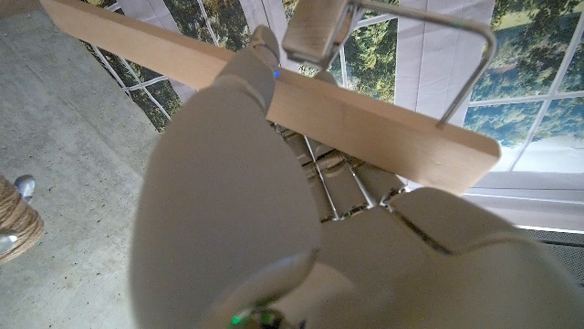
Nearer to camera: the spot at column 464, row 48, or the spot at column 67, row 48? -> the spot at column 464, row 48
Of the spot at column 176, row 55 and the spot at column 92, row 311, which lies nearer to the camera? -> the spot at column 176, row 55
Depth reading at the spot at column 433, row 150? -> ~10.0 cm
distance camera the spot at column 109, row 43 -> ~18.4 cm
Give me the range from the camera to the spot at column 66, row 79. -> ~72.2 cm
I need the actual distance from the spot at column 176, row 55 to the spot at column 433, row 150, not the on-screen one. -> ~18.0 cm
Compute the norm of the vector from the spot at column 92, row 311 to the spot at column 109, row 43. -> ~104.9 cm
